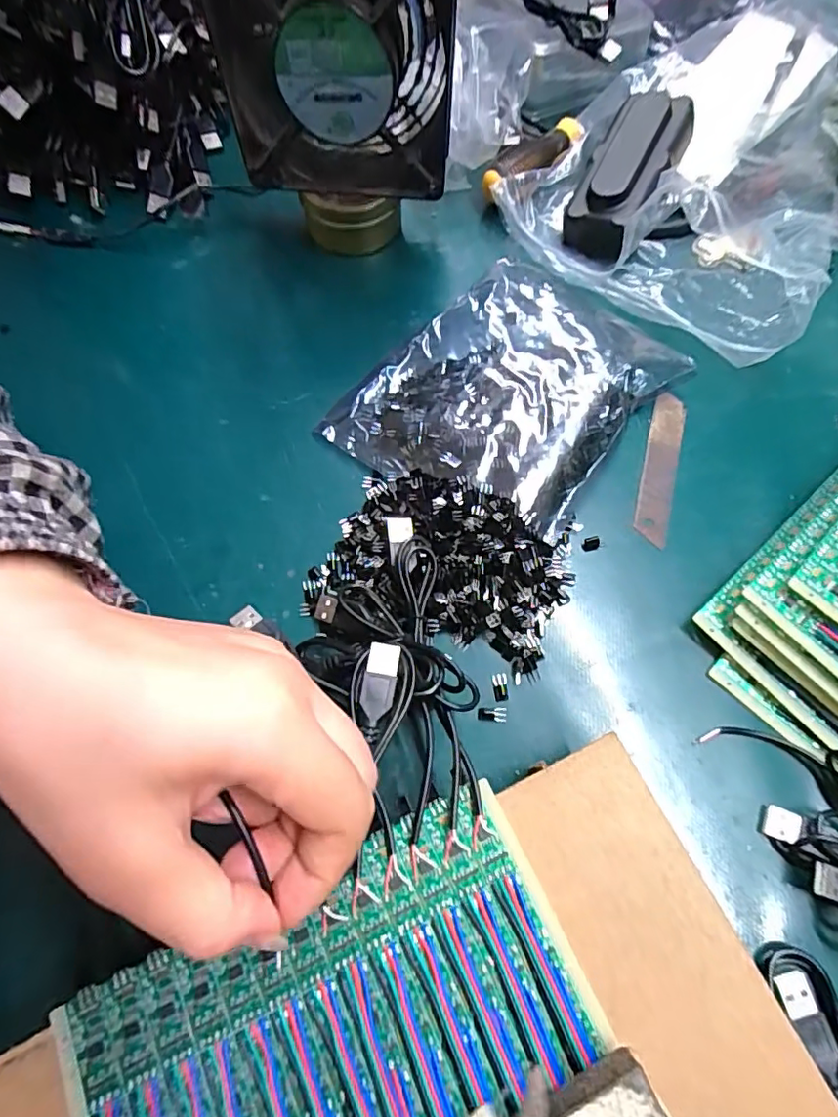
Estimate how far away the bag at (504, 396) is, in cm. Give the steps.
Edges: (562, 281), (384, 478)
Physical size ≈ 14.7 cm
Size in the image = √((562 − 384)² + (478 − 281)²) = 266 px
Focal length ≈ 550 px
Depth = focal length × physical size / size in the image = 550 × 14.7 / 266 = 30.4 cm
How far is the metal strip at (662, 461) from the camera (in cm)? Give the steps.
Edges: (671, 393), (648, 541)
Physical size ≈ 8.1 cm
Size in the image = √((671 − 648)² + (541 − 393)²) = 150 px
Depth = focal length × physical size / size in the image = 550 × 8.1 / 150 = 29.7 cm
